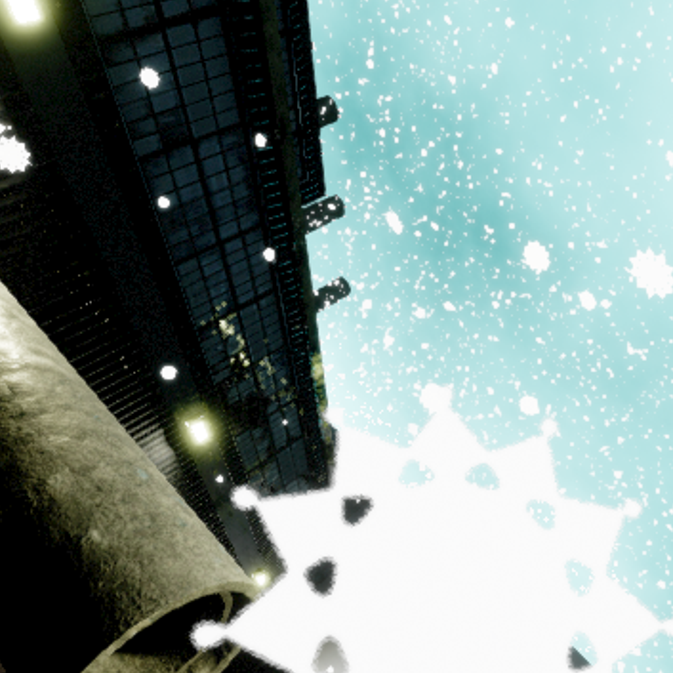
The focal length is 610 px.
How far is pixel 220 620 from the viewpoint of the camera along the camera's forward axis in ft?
10.7

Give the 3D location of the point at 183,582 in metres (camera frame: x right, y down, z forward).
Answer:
(-0.67, 1.11, 2.76)

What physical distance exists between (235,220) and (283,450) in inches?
213

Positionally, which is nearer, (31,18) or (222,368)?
(31,18)

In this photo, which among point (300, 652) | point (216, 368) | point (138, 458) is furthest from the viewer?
point (216, 368)

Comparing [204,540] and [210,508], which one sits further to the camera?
[210,508]

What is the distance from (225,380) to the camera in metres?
10.5

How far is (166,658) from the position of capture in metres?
3.32

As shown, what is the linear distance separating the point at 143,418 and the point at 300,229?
11.9 feet

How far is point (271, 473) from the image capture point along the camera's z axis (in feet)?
42.0

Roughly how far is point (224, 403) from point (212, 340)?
141 centimetres

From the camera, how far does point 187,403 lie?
9.97 meters

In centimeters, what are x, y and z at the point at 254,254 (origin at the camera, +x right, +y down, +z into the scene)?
(-112, -112, 945)

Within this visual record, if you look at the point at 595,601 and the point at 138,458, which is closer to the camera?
the point at 595,601

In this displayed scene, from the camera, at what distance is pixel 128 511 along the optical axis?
3.04m

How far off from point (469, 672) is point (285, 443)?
12541mm

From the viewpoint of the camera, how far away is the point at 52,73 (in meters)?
6.59

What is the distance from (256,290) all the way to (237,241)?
969 millimetres

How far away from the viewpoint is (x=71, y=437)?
134 inches

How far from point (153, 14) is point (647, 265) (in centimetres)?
662

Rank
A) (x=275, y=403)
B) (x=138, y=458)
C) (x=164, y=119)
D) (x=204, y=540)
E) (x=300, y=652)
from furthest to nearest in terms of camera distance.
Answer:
(x=275, y=403) > (x=164, y=119) > (x=138, y=458) > (x=204, y=540) > (x=300, y=652)

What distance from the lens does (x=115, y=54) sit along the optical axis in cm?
698

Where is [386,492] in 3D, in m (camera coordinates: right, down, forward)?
(0.02, 0.07, 0.25)
